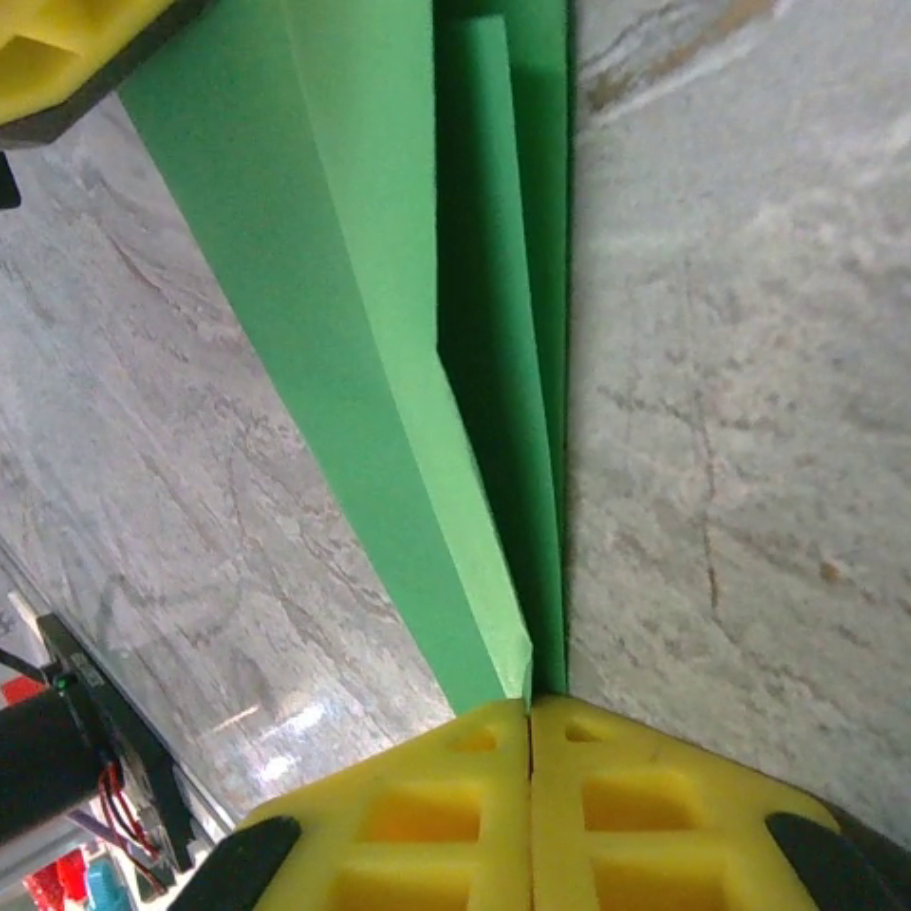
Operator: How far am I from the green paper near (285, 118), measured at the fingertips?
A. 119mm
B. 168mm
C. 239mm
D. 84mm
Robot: D
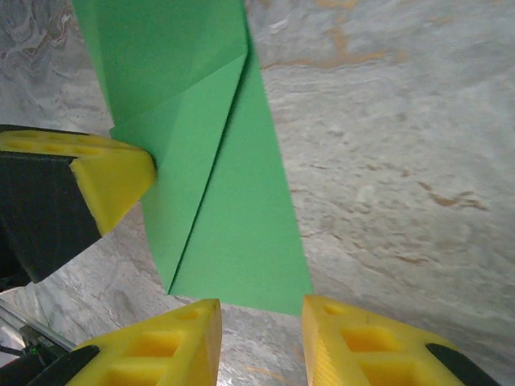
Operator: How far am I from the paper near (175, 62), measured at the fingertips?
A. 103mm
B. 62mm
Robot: A
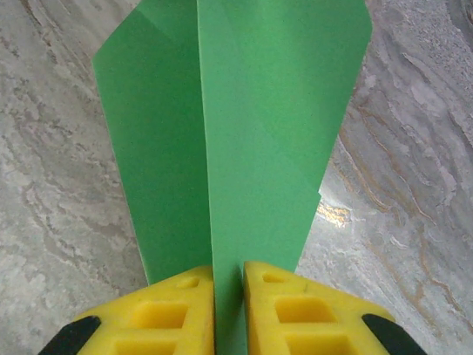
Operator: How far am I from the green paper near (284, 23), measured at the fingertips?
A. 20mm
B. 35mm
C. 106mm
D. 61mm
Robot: C
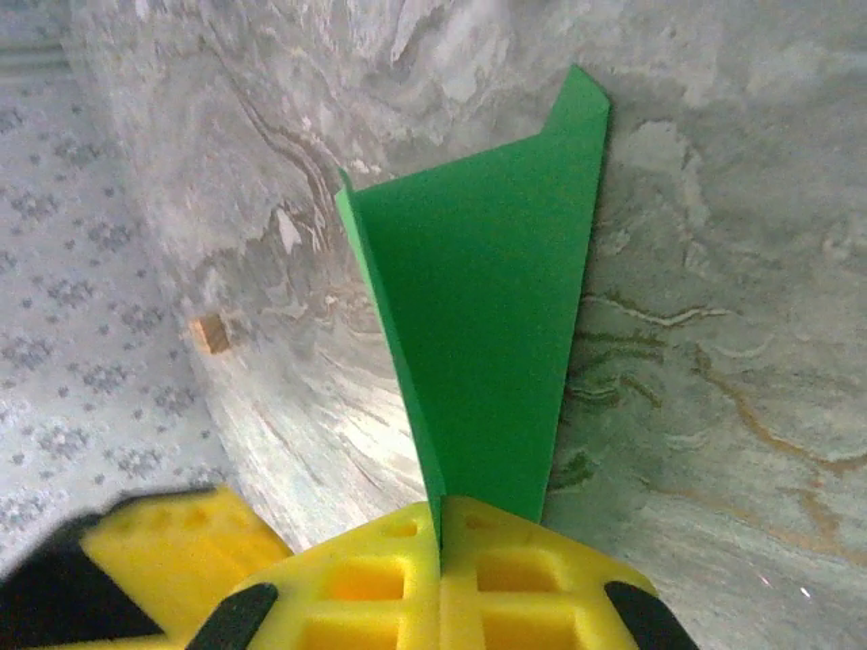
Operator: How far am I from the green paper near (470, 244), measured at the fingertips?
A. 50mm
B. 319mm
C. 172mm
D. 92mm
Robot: A
